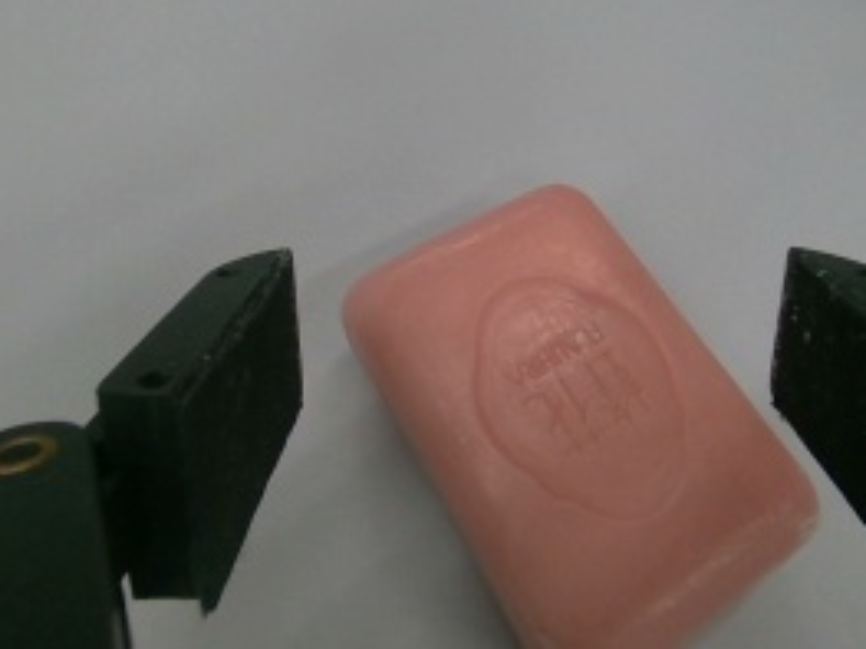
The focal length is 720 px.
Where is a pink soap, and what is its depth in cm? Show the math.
Position in the image: (627, 492)
Opposite edges: (449, 502), (710, 353)
Apparent size = sqrt((710 - 449)^2 + (502 - 353)^2) = 301 px
True size ≈ 5.0 cm
Depth = focal length * true size / apparent size = 720 * 5.0 / 301 = 12.0 cm
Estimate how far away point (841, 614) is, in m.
0.129
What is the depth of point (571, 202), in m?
0.133
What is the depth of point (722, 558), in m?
0.107
